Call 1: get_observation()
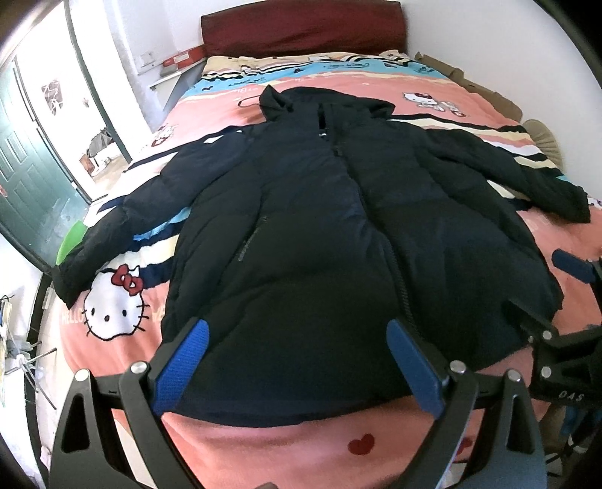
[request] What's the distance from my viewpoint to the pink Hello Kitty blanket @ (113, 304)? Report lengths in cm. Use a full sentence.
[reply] Seen from the camera, the pink Hello Kitty blanket @ (113, 304) lies at a depth of 27.0 cm.
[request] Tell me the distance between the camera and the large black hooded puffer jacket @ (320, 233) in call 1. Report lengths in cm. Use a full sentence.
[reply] The large black hooded puffer jacket @ (320, 233) in call 1 lies at roughly 23.8 cm from the camera.
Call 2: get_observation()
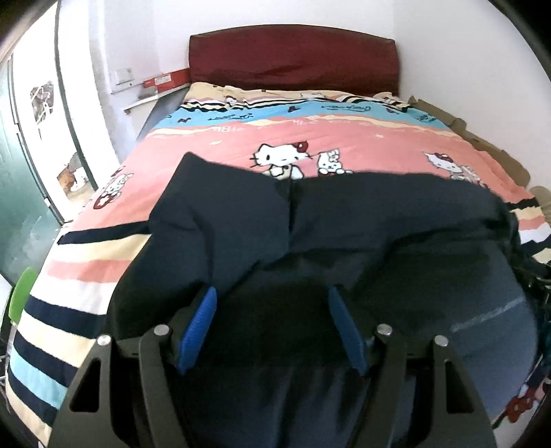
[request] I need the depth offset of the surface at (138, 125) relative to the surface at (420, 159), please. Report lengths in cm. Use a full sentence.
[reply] Along the optical axis, the surface at (138, 125) is offset behind the surface at (420, 159) by 44.0 cm.
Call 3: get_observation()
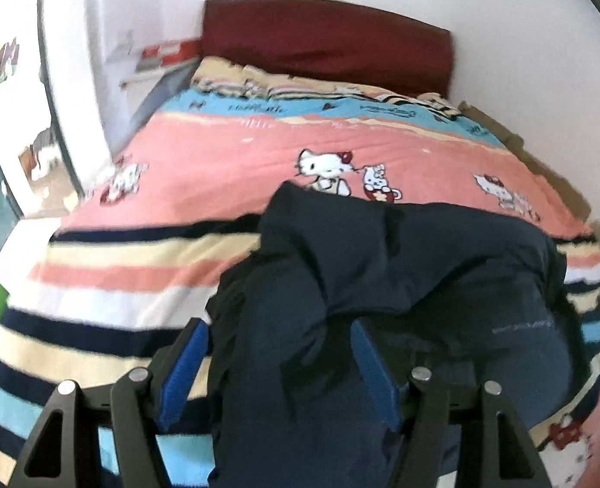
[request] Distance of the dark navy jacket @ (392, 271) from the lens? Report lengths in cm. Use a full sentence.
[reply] Along the camera's viewing axis, the dark navy jacket @ (392, 271) is 19.7 cm out.
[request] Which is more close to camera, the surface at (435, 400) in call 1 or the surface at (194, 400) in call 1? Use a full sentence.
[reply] Of the surface at (194, 400) in call 1 and the surface at (435, 400) in call 1, the one nearer the lens is the surface at (435, 400) in call 1.
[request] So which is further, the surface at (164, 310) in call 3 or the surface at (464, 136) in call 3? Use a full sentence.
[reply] Between the surface at (164, 310) in call 3 and the surface at (464, 136) in call 3, the object deeper in the scene is the surface at (464, 136) in call 3.
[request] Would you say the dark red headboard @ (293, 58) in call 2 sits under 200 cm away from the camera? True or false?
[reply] true
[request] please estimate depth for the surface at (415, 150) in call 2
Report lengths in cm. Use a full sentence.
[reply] From the lens, the surface at (415, 150) in call 2 is about 52.8 cm away.
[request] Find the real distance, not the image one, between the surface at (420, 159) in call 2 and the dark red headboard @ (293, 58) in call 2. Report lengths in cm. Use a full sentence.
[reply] From the surface at (420, 159) in call 2 to the dark red headboard @ (293, 58) in call 2 it is 104.1 cm.
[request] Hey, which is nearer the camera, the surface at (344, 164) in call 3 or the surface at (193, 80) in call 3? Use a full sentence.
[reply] Of the surface at (344, 164) in call 3 and the surface at (193, 80) in call 3, the camera is closer to the surface at (344, 164) in call 3.
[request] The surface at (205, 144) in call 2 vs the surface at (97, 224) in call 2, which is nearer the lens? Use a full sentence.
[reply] Out of the surface at (205, 144) in call 2 and the surface at (97, 224) in call 2, closest to the camera is the surface at (97, 224) in call 2.
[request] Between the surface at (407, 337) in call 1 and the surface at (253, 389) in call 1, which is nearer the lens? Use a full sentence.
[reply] Looking at the surface at (253, 389) in call 1 and the surface at (407, 337) in call 1, the camera sits closer to the surface at (407, 337) in call 1.
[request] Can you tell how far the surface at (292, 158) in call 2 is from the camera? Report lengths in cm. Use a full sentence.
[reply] The estimated depth of the surface at (292, 158) in call 2 from the camera is 46.1 cm.
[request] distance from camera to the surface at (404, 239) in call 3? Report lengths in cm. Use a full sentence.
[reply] The distance between the lens and the surface at (404, 239) in call 3 is 19.9 cm.
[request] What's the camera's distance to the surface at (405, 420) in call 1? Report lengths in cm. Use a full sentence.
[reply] The z-distance from the camera to the surface at (405, 420) in call 1 is 15.4 cm.
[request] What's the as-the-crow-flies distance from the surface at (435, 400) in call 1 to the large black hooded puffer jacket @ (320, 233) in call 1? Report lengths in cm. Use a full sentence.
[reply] In the real scene, the surface at (435, 400) in call 1 and the large black hooded puffer jacket @ (320, 233) in call 1 are separated by 19.7 cm, point to point.
